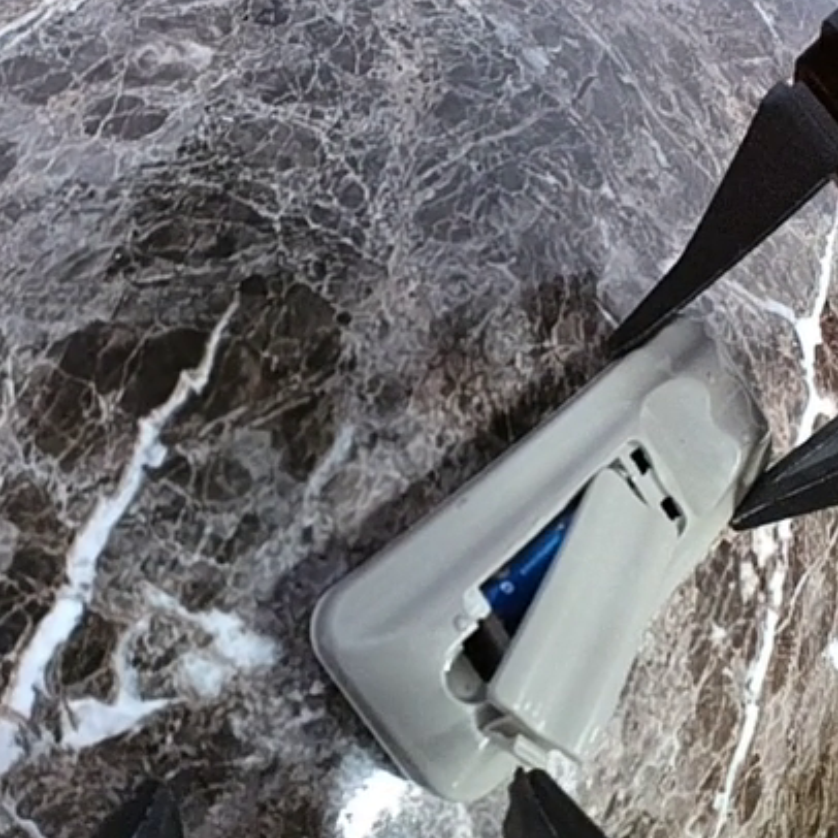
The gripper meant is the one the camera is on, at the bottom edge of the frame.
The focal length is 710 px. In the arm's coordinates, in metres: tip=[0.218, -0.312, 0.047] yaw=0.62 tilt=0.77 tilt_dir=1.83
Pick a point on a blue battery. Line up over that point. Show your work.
Blue battery: pixel (508, 591)
Where the gripper would land: (285, 769)
Gap right in the image: about 0.035 m
Gap up in the image: about 0.032 m
Image right, in the arm's axes = (cos(yaw), sin(yaw)) = (cos(0.62), sin(0.62)) = (0.814, 0.581)
Image up, in the arm's axes = (-sin(yaw), cos(yaw)) = (-0.581, 0.814)
Move = gap right * image right + gap up * image up = 0.035 * (0.814, 0.581) + 0.032 * (-0.581, 0.814) = (0.010, 0.046) m
Goal = tip + move = (0.218, -0.312) + (0.010, 0.046) = (0.228, -0.266) m
Length of the move = sqrt(0.010^2 + 0.046^2) = 0.047 m
Already lined up (within 0.02 m)? 0.047 >= 0.02, so no
